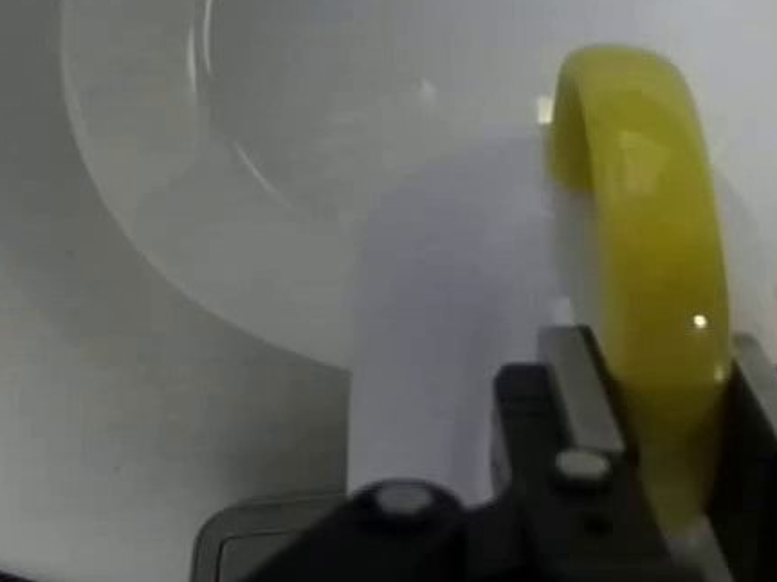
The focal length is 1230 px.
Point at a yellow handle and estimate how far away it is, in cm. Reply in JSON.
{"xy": [621, 141], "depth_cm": 16.2}
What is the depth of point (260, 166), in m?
0.31
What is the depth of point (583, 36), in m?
0.28
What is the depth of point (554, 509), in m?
0.12
